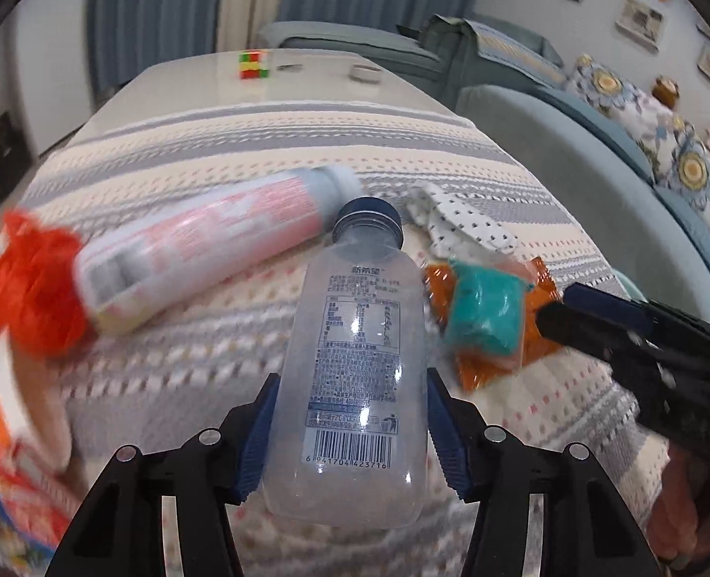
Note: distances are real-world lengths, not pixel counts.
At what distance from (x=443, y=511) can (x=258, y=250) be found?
0.514 feet

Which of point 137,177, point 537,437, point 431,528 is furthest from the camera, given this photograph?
point 137,177

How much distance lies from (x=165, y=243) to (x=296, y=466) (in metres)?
0.11

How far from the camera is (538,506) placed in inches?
4.29

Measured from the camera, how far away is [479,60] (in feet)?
2.77

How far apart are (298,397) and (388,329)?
0.132 ft

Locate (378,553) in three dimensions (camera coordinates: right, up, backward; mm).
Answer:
(10, -113, -91)

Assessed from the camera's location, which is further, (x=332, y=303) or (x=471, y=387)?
(x=471, y=387)

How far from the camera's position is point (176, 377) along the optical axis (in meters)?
0.12

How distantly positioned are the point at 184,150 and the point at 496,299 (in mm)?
302

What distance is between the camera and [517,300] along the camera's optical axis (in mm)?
139

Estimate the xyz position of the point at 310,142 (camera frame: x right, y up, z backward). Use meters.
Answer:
(-0.045, 0.150, -0.280)

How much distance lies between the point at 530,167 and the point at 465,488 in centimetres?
104.0

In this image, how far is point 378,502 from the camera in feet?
0.24

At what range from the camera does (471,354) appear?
0.14 metres

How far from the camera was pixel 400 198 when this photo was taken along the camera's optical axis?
242 mm

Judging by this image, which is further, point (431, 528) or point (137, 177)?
point (137, 177)

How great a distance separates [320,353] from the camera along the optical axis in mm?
102

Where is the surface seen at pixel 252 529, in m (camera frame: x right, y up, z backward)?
(-0.043, -0.100, -0.090)

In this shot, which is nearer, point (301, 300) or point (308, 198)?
point (301, 300)

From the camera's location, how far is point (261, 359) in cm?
13.9

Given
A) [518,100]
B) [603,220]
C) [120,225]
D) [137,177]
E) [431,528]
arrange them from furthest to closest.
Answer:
[518,100] → [603,220] → [137,177] → [120,225] → [431,528]

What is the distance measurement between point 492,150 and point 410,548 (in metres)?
0.47
